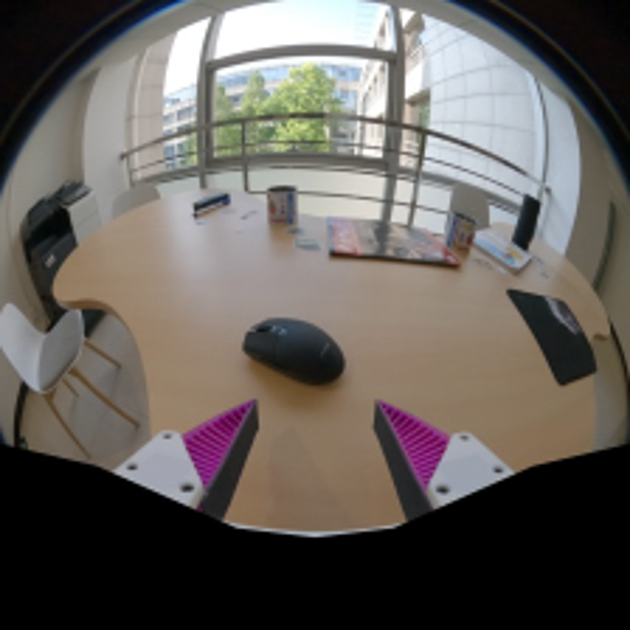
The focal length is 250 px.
- 3D distance between the surface at column 468, row 451 and the surface at column 127, row 364: 1.602m
- Euclidean distance the surface at column 417, row 181 to the surface at column 161, row 167: 2.235m
- range to the surface at column 127, row 364: 1.126m
- closer: the surface at column 397, row 198 or the surface at column 459, row 195: the surface at column 459, row 195
- the surface at column 417, row 181 distance to camera: 1.510m
